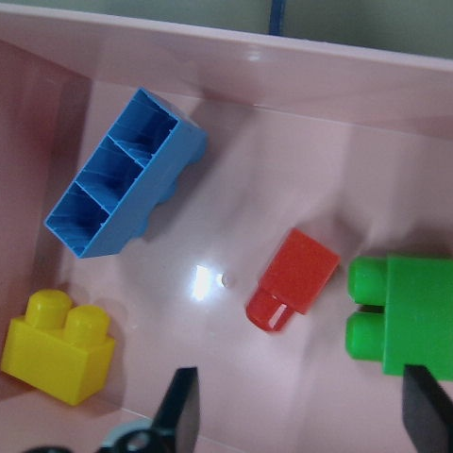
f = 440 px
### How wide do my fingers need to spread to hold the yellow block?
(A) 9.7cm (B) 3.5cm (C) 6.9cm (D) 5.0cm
C

